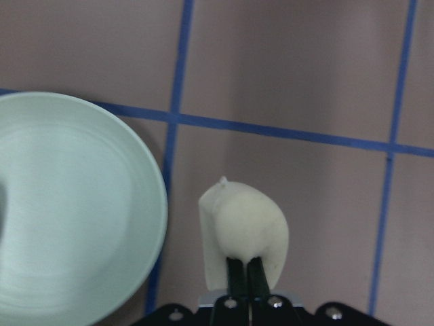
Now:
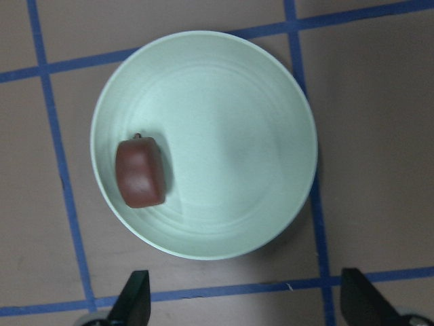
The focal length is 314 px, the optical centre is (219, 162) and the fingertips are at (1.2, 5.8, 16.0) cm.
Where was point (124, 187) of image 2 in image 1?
out of view
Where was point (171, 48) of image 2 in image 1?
[41, 104]
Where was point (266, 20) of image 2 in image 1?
[150, 105]
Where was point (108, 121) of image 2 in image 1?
out of view
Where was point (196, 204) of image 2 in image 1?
[22, 271]
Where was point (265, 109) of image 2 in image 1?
[126, 186]
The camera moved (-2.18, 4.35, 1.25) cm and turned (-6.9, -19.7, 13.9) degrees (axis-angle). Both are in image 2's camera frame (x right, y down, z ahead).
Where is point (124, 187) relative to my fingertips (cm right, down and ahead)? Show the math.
Match in image 1: out of view, so can't triangulate
Estimated depth ~ 27.0 cm
Right of the camera = (x - centre x) * depth / focal length = (124 - 219) * 27.0 / 314 = -8.2 cm
Down from the camera = (y - centre y) * depth / focal length = (187 - 162) * 27.0 / 314 = 2.1 cm
Offset = (right, down, depth) - fingertips = (-8.2, 2.1, 27.0) - (1.2, 5.8, 16.0) = (-9.4, -3.7, 11.0) cm
Between the fingers? no
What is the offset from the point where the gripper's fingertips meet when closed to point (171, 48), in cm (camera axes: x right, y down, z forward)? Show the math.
Match in image 1: (41, 104)
Lens distortion: small
With the camera's turn undone = (41, 104) rotated by (6.9, 19.7, -13.9) degrees = (150, 102)
Parallax in y = 102 - 48 = 54 px
Pixels from centre = 102 - 162 = -60 px
Depth = (focal length * move down - pixels from centre * move ahead) / parallax = (314 * 4.35 - (-60) * 1.25) / 54 = (1365.9 - (-75)) / 54 = 1440.9 / 54 = 26.7 cm
Right of the camera = (x - centre x) * depth / focal length = (171 - 219) * 26.7 / 314 = -4.1 cm
Down from the camera = (y - centre y) * depth / focal length = (48 - 162) * 26.7 / 314 = -9.7 cm
Offset = (right, down, depth) - fingertips = (-4.1, -9.7, 26.7) - (1.2, 5.8, 16.0) = (-5.3, -15.5, 10.7) cm
Between the fingers? no
